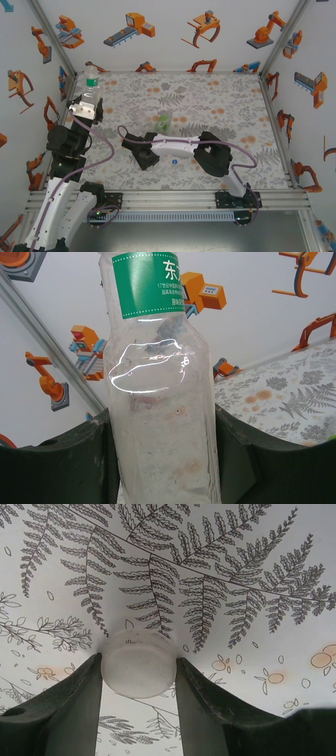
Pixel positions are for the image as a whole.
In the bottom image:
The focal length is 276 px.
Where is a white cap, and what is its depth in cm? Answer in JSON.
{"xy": [137, 662], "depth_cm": 13.4}
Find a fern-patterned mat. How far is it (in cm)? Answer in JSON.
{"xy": [197, 564], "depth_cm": 11.6}
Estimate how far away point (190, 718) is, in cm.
10.3
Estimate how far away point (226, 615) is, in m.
0.13
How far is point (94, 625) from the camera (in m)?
0.14
